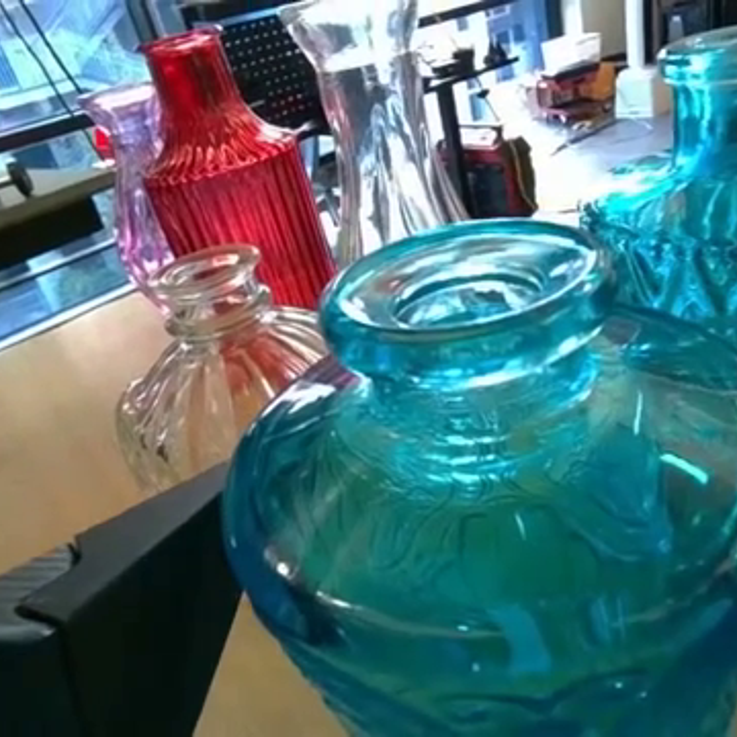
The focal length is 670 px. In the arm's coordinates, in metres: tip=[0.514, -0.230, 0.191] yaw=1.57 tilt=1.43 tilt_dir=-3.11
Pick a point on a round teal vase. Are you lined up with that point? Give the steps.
Round teal vase: at (508, 471)
Where the gripper would land if lowered straight down: (492, 481)
Error right in the picture ≈ 0.003 m
Error up in the picture ≈ -0.029 m
Picture right, in the arm's axes = (cos(yaw), sin(yaw)) = (cos(1.57), sin(1.57)) = (0.001, 1.000)
Picture up, in the arm's axes = (-sin(yaw), cos(yaw)) = (-1.000, 0.001)
Move = error right × picture right + error up × picture up = 0.003 × (0.001, 1.000) + (-0.029) × (-1.000, 0.001) = (0.029, 0.003) m
Goal = tip + move = (0.514, -0.230) + (0.029, 0.003) = (0.543, -0.227) m
Distance to move = √(0.029² + 0.003²) = 0.029 m
Lined up (within 0.02 m)? 0.029 ≥ 0.02, so no
